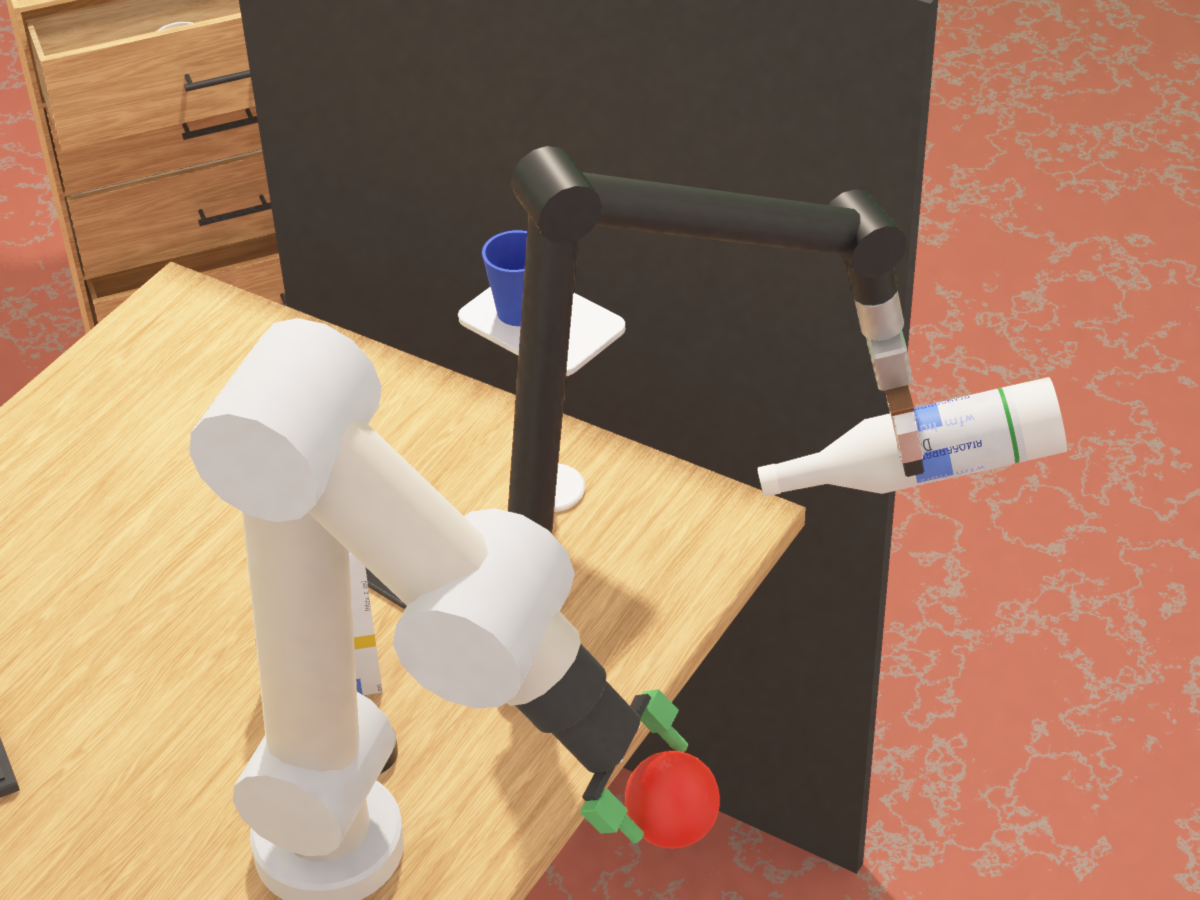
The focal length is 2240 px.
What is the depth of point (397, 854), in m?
2.060
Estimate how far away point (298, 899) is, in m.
2.031
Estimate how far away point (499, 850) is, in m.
2.082
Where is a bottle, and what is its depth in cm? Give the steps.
Pixel: (943, 440)
Edges: (761, 482), (1060, 413)
Apparent size = √((1060 - 761)² + (482 - 413)²) = 307 px
Physical size ≈ 30.1 cm
Depth = focal length × physical size / apparent size = 2240 × 30.1 / 307 = 219.6 cm
